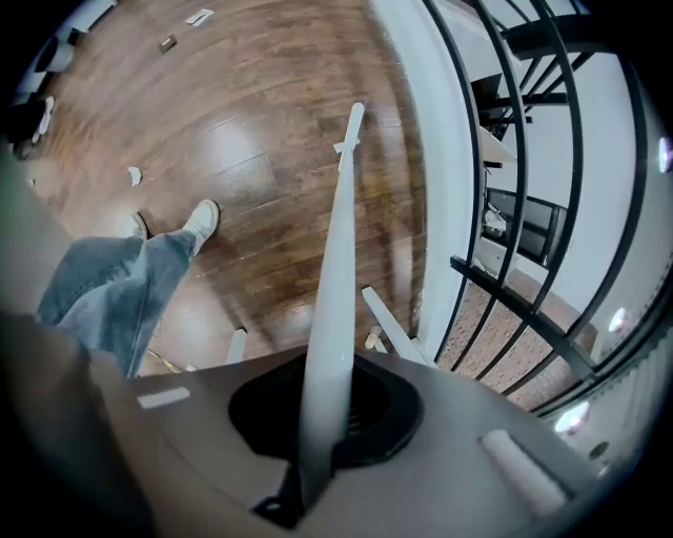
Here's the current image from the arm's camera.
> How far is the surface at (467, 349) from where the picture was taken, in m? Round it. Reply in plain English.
The surface at (467, 349) sits 0.74 metres from the camera.
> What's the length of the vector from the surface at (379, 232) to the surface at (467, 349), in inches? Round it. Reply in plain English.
From the surface at (379, 232) to the surface at (467, 349) it is 36 inches.
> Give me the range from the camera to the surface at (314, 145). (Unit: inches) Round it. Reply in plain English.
The distance between the lens and the surface at (314, 145) is 19 inches.
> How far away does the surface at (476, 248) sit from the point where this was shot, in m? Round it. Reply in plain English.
From the lens, the surface at (476, 248) is about 0.58 metres away.
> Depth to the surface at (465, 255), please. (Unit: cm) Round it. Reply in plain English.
The estimated depth of the surface at (465, 255) from the camera is 71 centimetres.
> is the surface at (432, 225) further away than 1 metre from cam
Nope.
